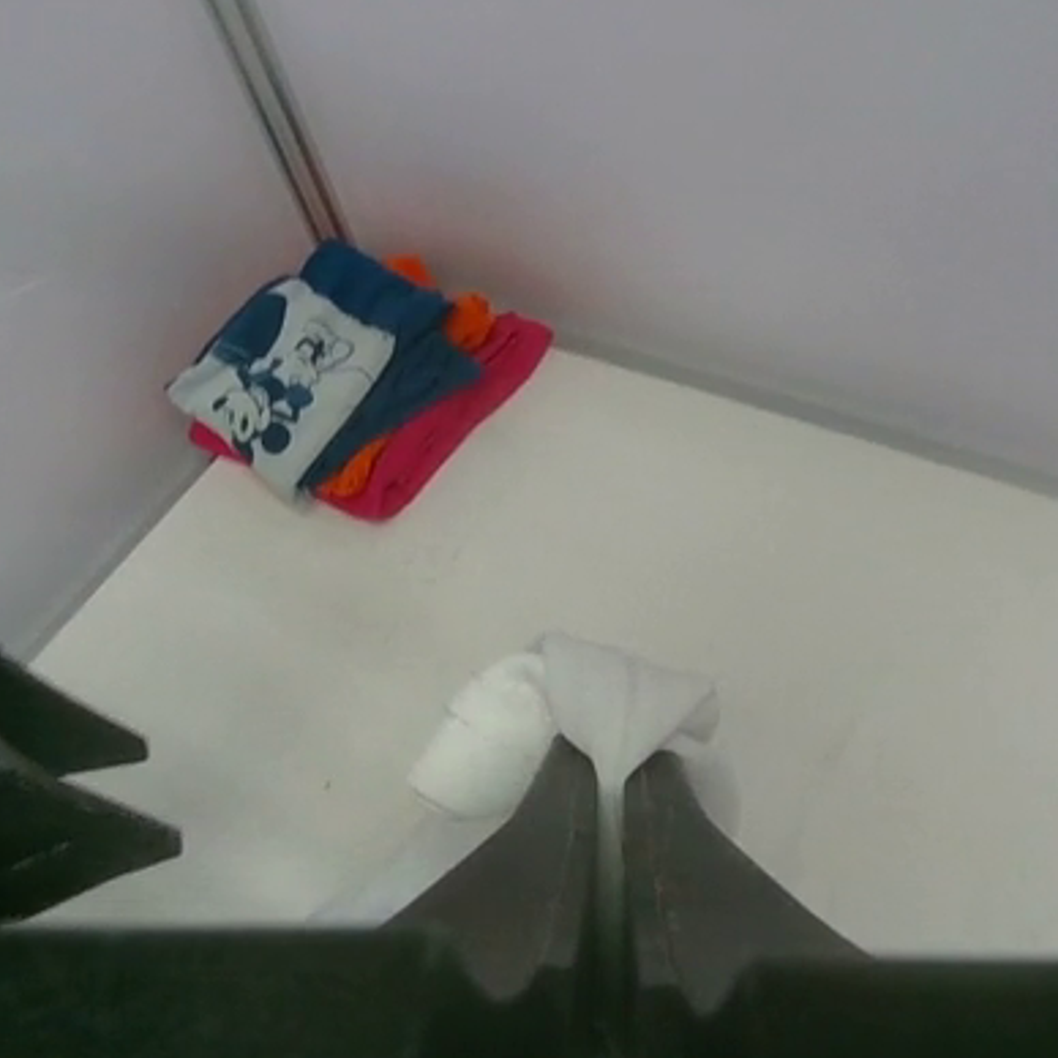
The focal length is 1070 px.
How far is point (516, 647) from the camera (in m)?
0.783
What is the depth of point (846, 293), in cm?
77.4
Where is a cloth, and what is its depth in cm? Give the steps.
Location: (293, 366)
Edges: (227, 447), (335, 303)
Apparent size = √((335 - 227)² + (447 - 303)²) = 180 px
Actual size ≈ 15.0 cm
Distance = focal length × actual size / apparent size = 1070 × 15.0 / 180 = 89.2 cm
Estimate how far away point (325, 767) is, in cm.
75.1
